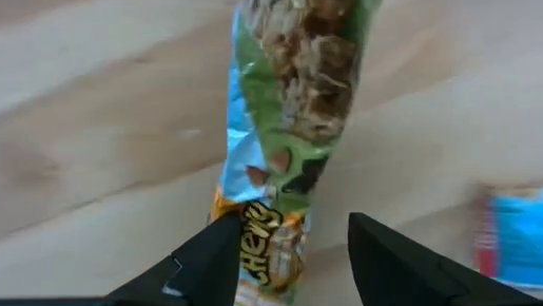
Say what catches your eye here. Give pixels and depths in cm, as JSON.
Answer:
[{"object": "green bar", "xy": [304, 69], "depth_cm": 8.6}]

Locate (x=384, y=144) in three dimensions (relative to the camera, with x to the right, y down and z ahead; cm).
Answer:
(3.8, -0.3, 11.7)

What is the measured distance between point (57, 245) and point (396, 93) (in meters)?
0.138

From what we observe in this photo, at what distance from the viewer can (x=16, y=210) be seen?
0.415ft

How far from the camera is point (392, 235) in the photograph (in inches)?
3.39

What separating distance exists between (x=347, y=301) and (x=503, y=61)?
100 mm

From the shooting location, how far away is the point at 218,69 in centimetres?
11.3

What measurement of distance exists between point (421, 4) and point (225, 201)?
0.278 feet

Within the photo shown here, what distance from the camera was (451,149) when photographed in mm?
117

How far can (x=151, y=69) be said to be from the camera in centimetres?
11.4

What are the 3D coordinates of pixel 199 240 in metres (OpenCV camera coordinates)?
(-0.018, 0.021, 0.082)

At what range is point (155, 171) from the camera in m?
0.122

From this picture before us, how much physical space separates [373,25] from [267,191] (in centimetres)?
6.2

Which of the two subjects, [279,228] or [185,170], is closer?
[279,228]

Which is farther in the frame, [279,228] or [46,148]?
[46,148]

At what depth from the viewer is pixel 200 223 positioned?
0.414 ft

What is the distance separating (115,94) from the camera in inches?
4.55
